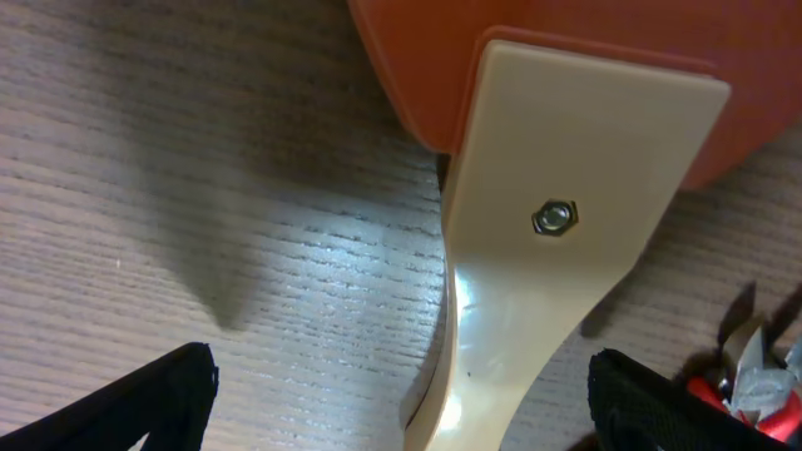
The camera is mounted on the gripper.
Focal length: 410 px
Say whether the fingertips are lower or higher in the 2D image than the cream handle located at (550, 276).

lower

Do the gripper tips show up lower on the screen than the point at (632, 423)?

no

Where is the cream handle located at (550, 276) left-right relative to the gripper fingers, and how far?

right by 0.026 metres

